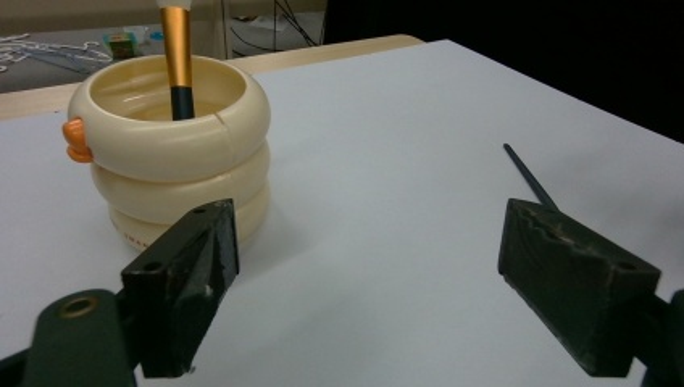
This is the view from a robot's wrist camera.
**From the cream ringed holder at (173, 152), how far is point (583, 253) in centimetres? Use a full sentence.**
Point (583, 253) lies at a distance from the cream ringed holder at (173, 152) of about 16.3 cm.

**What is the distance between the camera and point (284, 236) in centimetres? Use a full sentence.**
The depth of point (284, 236) is 24.9 cm.

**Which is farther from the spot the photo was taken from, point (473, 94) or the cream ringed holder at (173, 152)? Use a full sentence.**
As for point (473, 94) and the cream ringed holder at (173, 152), the farther away is point (473, 94).

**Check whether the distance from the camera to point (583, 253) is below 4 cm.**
No.

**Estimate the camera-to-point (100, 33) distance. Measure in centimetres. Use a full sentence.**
Along the camera's viewing axis, point (100, 33) is 188.2 cm out.

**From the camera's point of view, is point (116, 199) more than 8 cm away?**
Yes.

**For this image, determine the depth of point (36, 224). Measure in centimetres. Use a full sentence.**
Point (36, 224) sits 22.5 cm from the camera.

